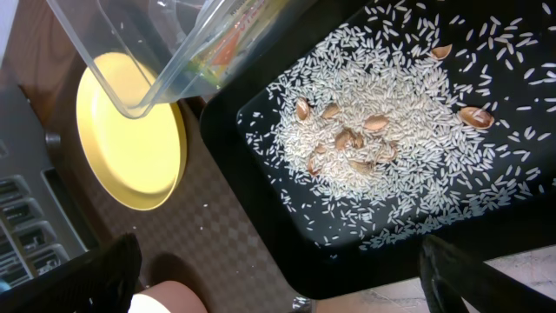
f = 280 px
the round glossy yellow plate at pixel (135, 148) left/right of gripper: Left
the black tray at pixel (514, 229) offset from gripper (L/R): 14.9 centimetres right
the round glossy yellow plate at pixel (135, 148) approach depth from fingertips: 25.0 centimetres
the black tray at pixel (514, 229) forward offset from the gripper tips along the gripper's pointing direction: 6.9 centimetres
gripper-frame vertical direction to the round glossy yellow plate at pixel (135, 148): Down
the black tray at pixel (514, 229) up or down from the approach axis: Down
